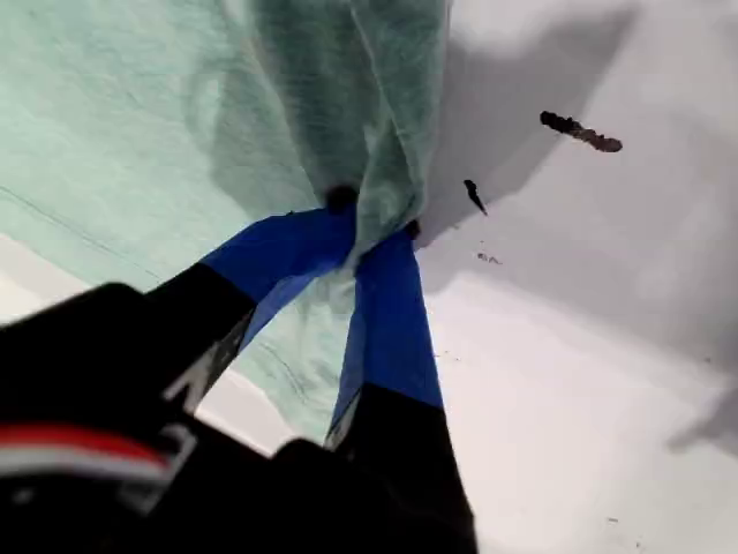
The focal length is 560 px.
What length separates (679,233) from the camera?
113 mm

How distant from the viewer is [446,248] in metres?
0.143

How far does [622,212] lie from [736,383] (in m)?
0.052

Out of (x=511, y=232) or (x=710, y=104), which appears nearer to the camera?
(x=710, y=104)

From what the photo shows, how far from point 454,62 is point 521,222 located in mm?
38

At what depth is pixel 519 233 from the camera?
13.0 cm

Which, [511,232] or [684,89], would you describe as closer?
[684,89]

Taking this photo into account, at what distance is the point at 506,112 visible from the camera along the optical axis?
4.41 inches

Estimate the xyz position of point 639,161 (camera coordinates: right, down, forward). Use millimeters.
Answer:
(51, -22, 107)

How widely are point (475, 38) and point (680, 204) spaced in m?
0.050

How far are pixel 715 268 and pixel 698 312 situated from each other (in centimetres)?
1.3

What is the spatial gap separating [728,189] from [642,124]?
0.064 feet

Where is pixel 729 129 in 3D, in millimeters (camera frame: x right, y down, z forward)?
(61, -25, 96)

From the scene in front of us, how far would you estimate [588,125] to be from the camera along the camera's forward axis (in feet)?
0.350

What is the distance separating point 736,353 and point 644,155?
0.053 m

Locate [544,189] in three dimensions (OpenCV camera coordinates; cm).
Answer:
(3.8, -1.8, 12.0)

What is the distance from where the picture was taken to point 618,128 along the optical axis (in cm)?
10.5

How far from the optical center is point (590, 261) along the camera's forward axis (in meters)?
0.126

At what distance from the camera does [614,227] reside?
0.118 metres

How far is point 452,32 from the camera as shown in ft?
0.349
